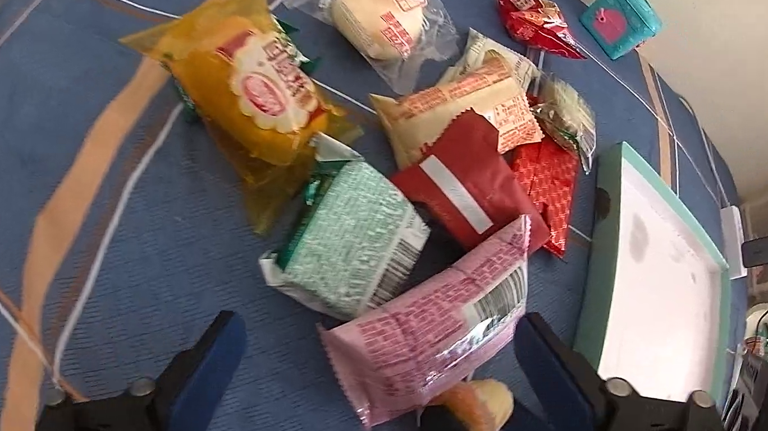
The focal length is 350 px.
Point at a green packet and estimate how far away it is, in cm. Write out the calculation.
Location: (351, 248)
Edges: (315, 309), (378, 171)
Apparent span = √((378 - 315)² + (309 - 171)²) = 152 px
True span ≈ 6.2 cm
Distance = focal length · true span / apparent span = 350 · 6.2 / 152 = 14.3 cm
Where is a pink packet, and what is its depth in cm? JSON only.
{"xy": [401, 354], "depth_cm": 10.9}
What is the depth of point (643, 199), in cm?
25.2
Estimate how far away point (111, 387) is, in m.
0.11
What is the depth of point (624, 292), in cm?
21.5
